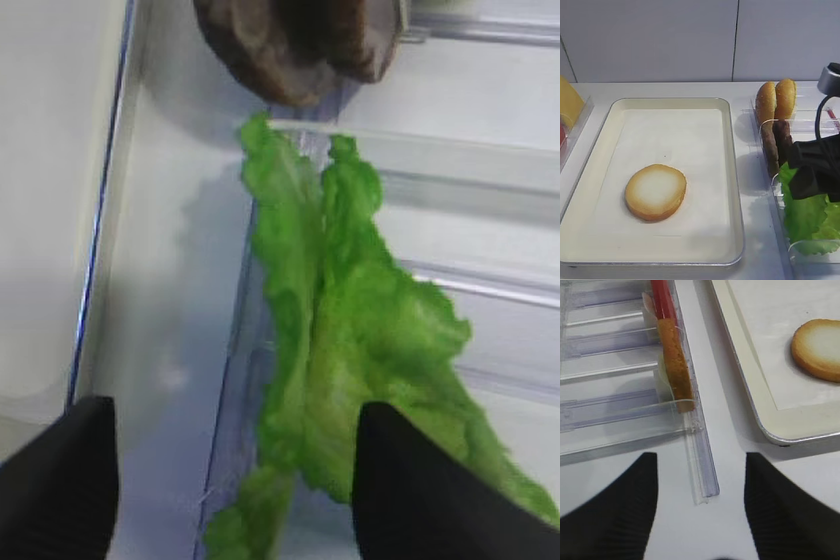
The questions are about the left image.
I need to move sideways to line up with the cabbage near [400, 347], and the move is 0.028 m to the right.
As shown by the wrist cam, the gripper reaches the cabbage near [400, 347] in aim by moving up.
